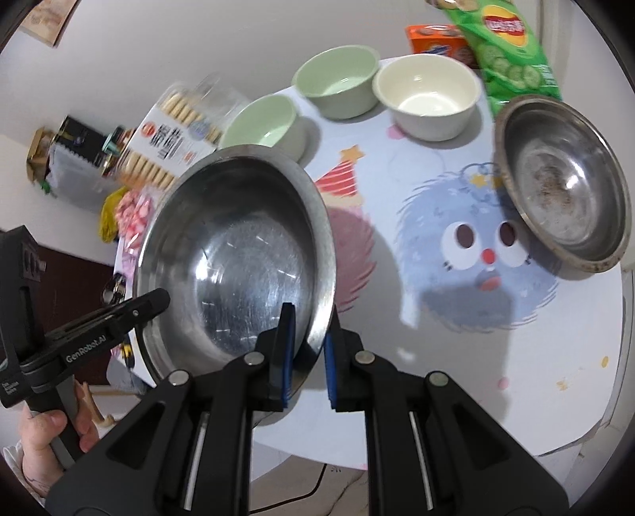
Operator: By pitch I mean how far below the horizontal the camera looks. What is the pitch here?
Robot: 63°
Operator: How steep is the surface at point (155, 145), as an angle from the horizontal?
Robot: 75°
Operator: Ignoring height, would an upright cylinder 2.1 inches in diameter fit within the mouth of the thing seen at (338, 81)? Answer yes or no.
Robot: yes
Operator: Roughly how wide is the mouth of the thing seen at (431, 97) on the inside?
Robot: 4.1 inches
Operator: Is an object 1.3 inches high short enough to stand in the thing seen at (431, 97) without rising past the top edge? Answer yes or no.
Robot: yes
